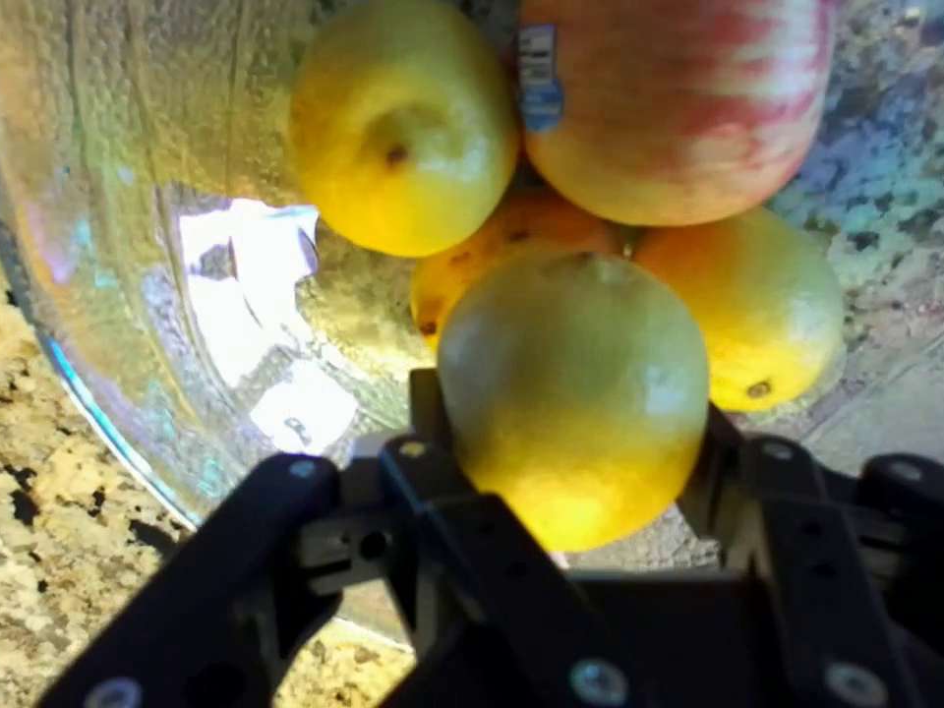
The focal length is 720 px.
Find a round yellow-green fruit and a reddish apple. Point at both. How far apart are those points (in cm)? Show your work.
Round yellow-green fruit: at (574, 393), depth ≈ 12.6 cm
Reddish apple: at (672, 118), depth ≈ 15.2 cm
Gap in the image plane ≈ 6.2 cm
Depth gap = 15.2 − 12.6 = 2.6 cm
Distance = √(gap in the image plane² + depth gap²) = √(6.2² + 2.6²) = 6.7 cm
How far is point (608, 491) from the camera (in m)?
0.129
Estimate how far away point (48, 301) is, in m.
0.172
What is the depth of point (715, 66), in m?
0.145
